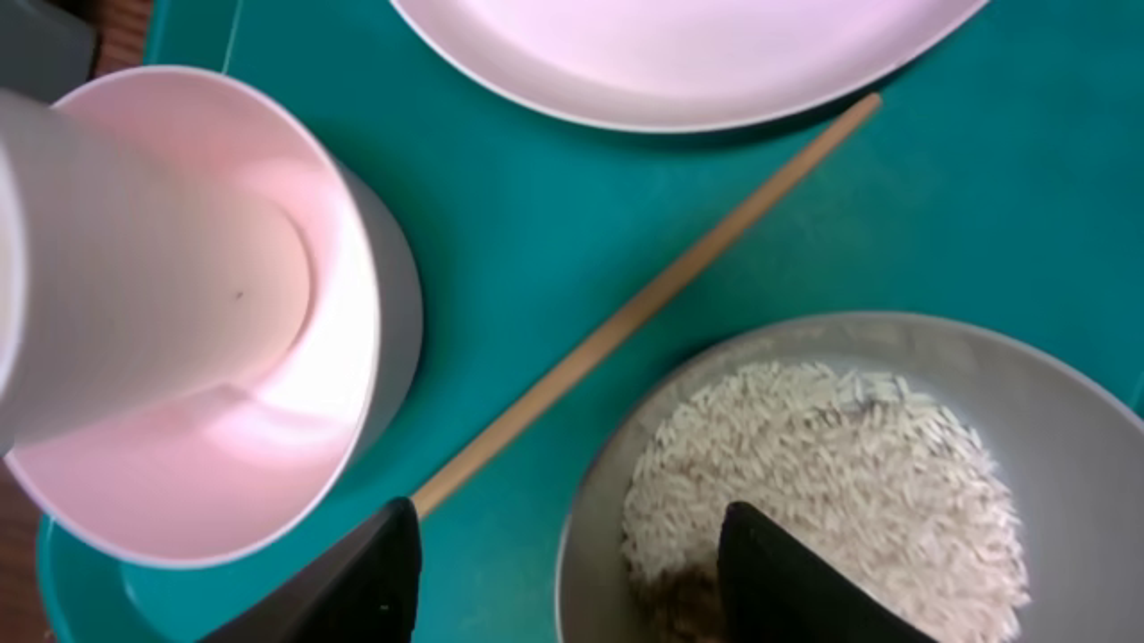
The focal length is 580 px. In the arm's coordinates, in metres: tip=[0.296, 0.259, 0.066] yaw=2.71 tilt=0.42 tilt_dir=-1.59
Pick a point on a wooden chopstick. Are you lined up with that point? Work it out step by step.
Wooden chopstick: at (705, 250)
Going straight down, the gripper lands at: (602, 449)
Offset right in the picture ≈ 0.025 m
Offset up in the picture ≈ 0.050 m
Picture right, in the arm's axes = (cos(yaw), sin(yaw)) = (cos(2.71), sin(2.71)) = (-0.908, 0.418)
Picture up, in the arm's axes = (-sin(yaw), cos(yaw)) = (-0.418, -0.908)
Move = offset right × picture right + offset up × picture up = 0.025 × (-0.908, 0.418) + 0.050 × (-0.418, -0.908) = (-0.044, -0.035) m
New position = tip + move = (0.296, 0.259) + (-0.044, -0.035) = (0.252, 0.224) m
Distance to move = √((-0.044)² + (-0.035)²) = 0.056 m
Lined up (within 0.02 m)? 0.056 ≥ 0.02, so no
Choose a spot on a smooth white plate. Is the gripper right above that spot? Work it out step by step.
Smooth white plate: at (640, 65)
Going straight down, the gripper lands at: (602, 449)
Offset right in the picture ≈ 0.008 m
Offset up in the picture ≈ 0.097 m
Picture right, in the arm's axes = (cos(yaw), sin(yaw)) = (cos(2.71), sin(2.71)) = (-0.908, 0.418)
Picture up, in the arm's axes = (-sin(yaw), cos(yaw)) = (-0.418, -0.908)
Move = offset right × picture right + offset up × picture up = 0.008 × (-0.908, 0.418) + 0.097 × (-0.418, -0.908) = (-0.048, -0.085) m
New position = tip + move = (0.296, 0.259) + (-0.048, -0.085) = (0.248, 0.174) m
Distance to move = √((-0.048)² + (-0.085)²) = 0.098 m
Lined up (within 0.02 m)? 0.098 ≥ 0.02, so no
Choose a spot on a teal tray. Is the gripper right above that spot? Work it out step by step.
Teal tray: at (967, 217)
Going straight down, the gripper lands at: (602, 449)
Offset right in the picture ≈ 0.089 m
Offset up in the picture ≈ 0.058 m
Picture right, in the arm's axes = (cos(yaw), sin(yaw)) = (cos(2.71), sin(2.71)) = (-0.908, 0.418)
Picture up, in the arm's axes = (-sin(yaw), cos(yaw)) = (-0.418, -0.908)
Move = offset right × picture right + offset up × picture up = 0.089 × (-0.908, 0.418) + 0.058 × (-0.418, -0.908) = (-0.105, -0.015) m
New position = tip + move = (0.296, 0.259) + (-0.105, -0.015) = (0.191, 0.244) m
Distance to move = √((-0.105)² + (-0.015)²) = 0.106 m
Lined up (within 0.02 m)? 0.106 ≥ 0.02, so no
